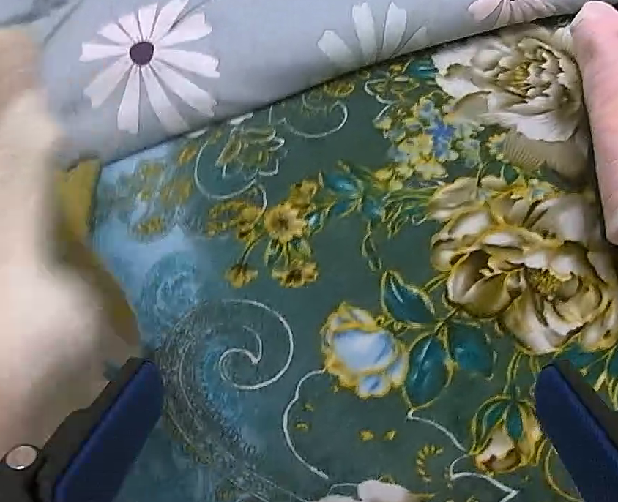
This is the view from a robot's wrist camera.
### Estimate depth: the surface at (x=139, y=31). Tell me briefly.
In camera coordinates, the surface at (x=139, y=31) has a depth of 49.7cm.

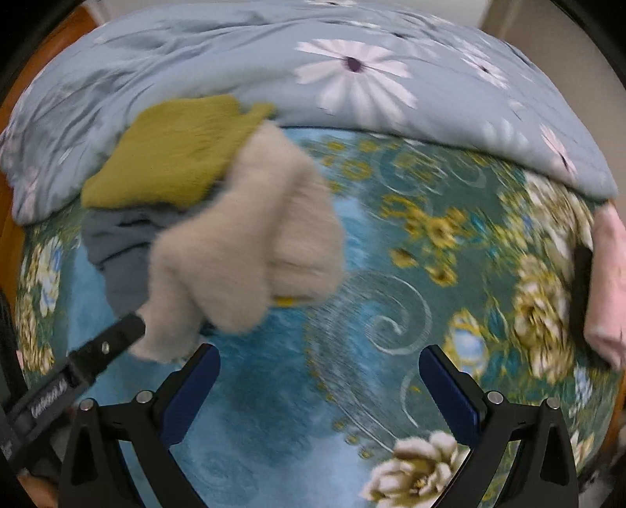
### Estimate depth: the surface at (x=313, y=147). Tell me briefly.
In camera coordinates, the surface at (x=313, y=147) has a depth of 31.2cm.

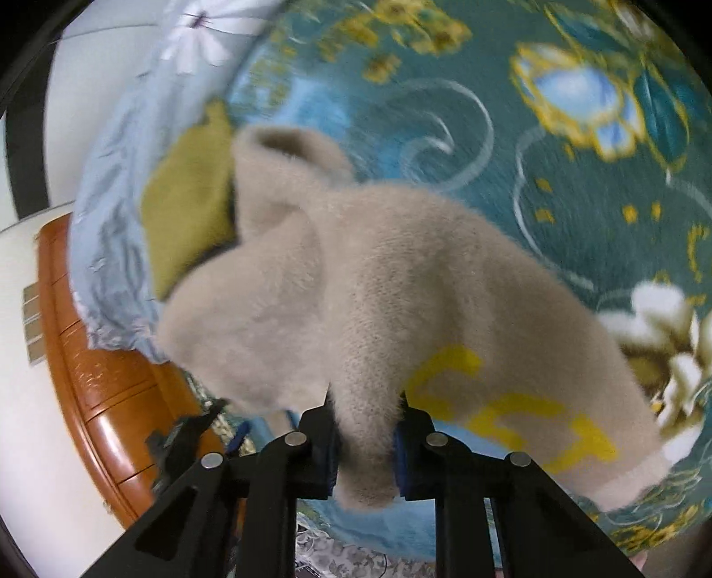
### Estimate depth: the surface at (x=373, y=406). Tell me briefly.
In camera coordinates, the surface at (x=373, y=406) has a depth of 9.2cm.

